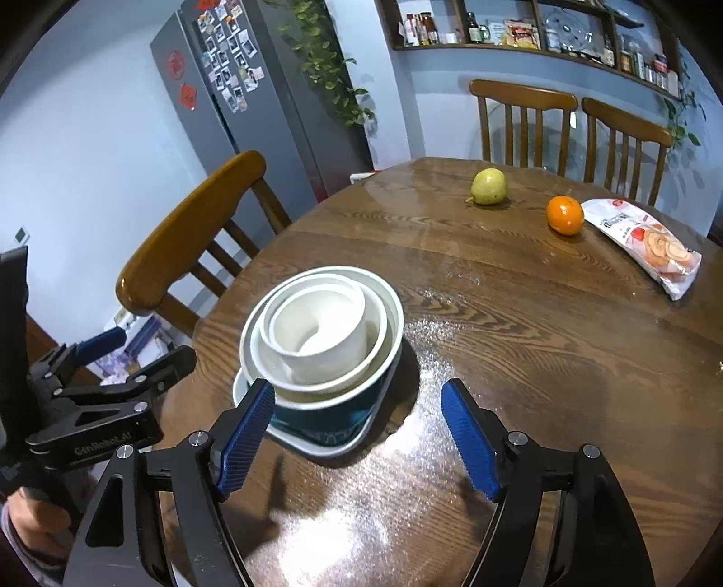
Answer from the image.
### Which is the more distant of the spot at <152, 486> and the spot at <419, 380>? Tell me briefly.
the spot at <419, 380>

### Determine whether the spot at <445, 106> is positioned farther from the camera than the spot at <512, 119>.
Yep.

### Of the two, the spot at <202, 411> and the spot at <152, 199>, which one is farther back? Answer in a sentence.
The spot at <152, 199> lies farther out.

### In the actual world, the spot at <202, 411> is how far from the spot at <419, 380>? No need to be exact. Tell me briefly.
approx 247 millimeters

